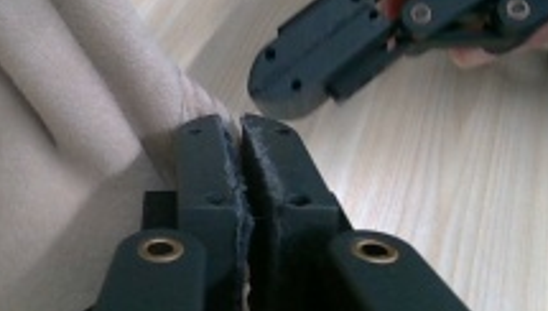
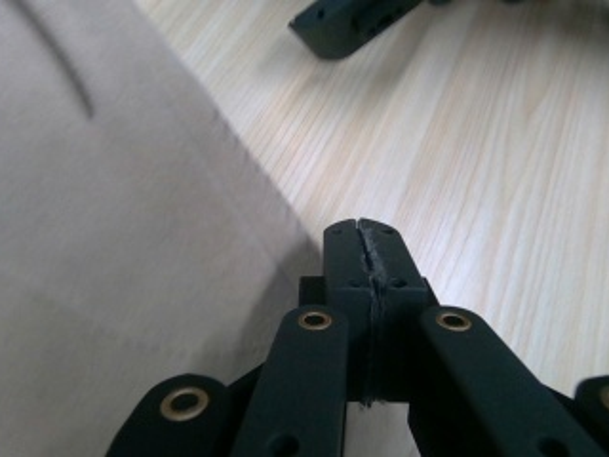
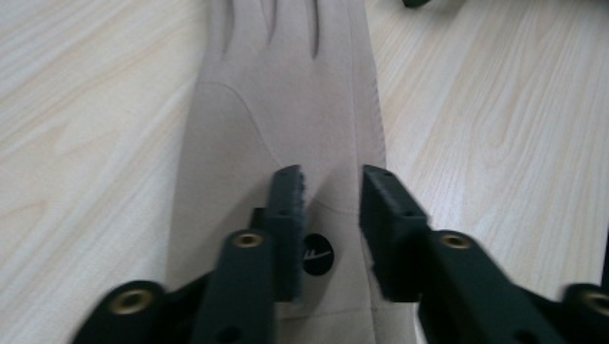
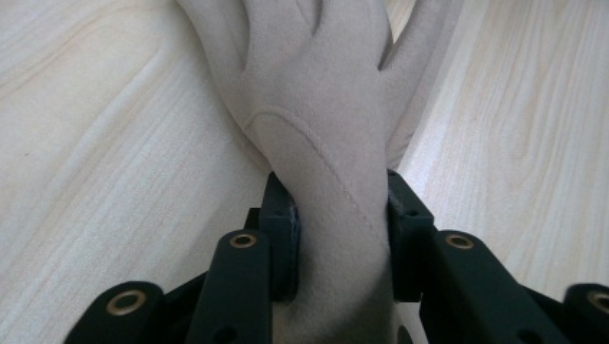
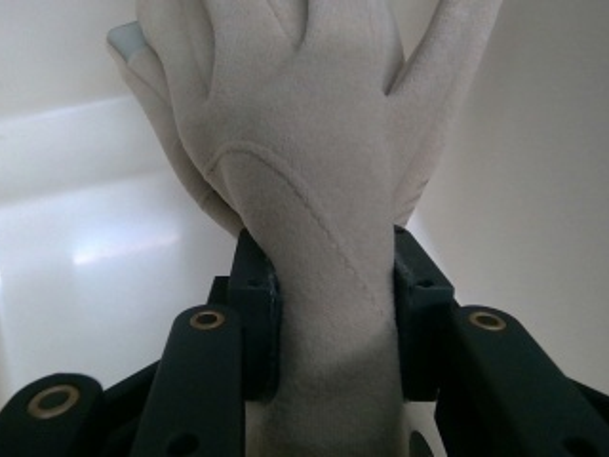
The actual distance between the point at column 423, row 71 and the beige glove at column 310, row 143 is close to 36mm.
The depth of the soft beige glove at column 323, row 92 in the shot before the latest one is 87mm.
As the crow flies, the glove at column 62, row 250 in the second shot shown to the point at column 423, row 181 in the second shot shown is 120mm.
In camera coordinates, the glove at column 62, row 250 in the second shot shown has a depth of 117mm.
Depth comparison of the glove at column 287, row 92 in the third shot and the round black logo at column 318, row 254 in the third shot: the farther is the glove.
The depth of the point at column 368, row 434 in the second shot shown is 105mm.
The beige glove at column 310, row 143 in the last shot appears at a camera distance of 85mm.
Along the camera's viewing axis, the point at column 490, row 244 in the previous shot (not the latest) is 130mm out.
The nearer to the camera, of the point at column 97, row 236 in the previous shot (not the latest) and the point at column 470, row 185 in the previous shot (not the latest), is the point at column 97, row 236 in the previous shot (not the latest).
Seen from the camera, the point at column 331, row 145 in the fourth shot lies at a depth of 83mm.
